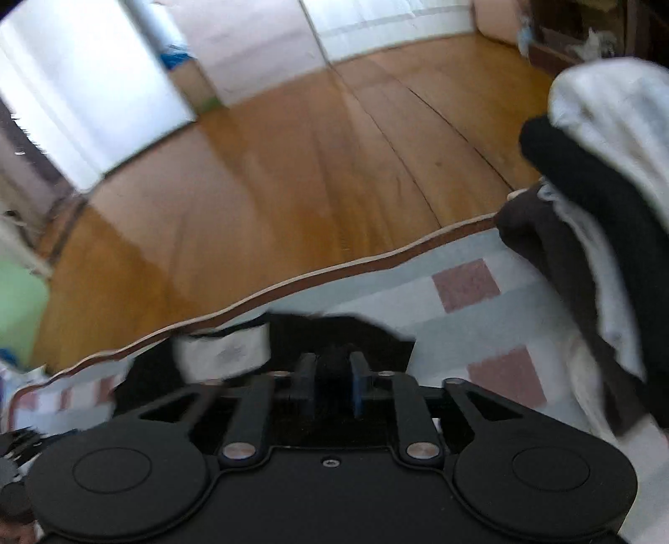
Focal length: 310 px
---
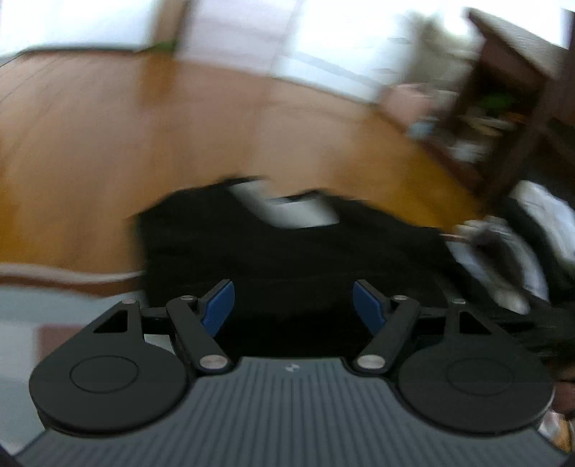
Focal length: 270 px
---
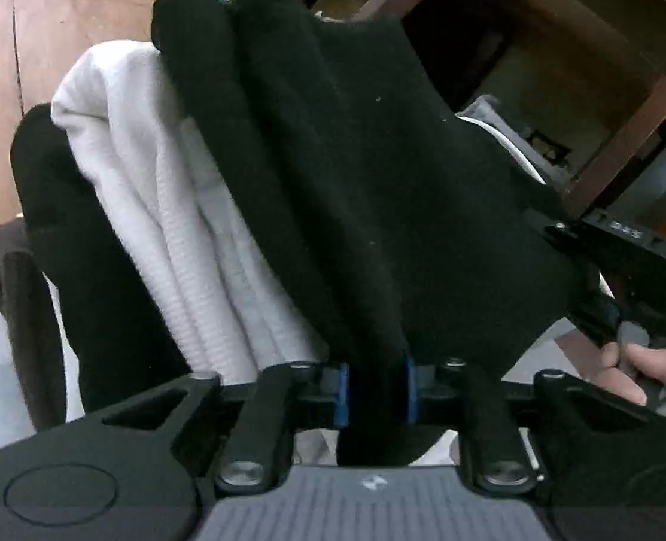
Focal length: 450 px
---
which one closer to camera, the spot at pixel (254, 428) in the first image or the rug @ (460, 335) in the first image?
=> The spot at pixel (254, 428) in the first image.
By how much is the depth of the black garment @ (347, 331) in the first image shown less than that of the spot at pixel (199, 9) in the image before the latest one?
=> 41.4cm.
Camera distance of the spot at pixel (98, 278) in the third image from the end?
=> 68.0cm.
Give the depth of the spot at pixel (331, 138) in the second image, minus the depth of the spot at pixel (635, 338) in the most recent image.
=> 50.1cm.
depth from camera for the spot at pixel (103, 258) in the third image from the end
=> 73.4cm.
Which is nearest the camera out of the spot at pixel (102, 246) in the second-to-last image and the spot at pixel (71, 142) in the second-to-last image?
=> The spot at pixel (102, 246) in the second-to-last image.
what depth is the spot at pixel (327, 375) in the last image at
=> 10.7cm.
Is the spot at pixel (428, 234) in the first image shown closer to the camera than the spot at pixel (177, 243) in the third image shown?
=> No.
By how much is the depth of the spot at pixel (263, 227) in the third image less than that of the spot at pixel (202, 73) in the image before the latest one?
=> 66.7cm.
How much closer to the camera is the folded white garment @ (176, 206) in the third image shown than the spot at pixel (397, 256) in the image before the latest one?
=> 23.7cm.
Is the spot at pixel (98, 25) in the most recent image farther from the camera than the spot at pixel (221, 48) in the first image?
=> No.
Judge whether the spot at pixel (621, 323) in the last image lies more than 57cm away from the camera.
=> No.
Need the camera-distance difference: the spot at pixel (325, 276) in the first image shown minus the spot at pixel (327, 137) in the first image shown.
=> -21.1cm.
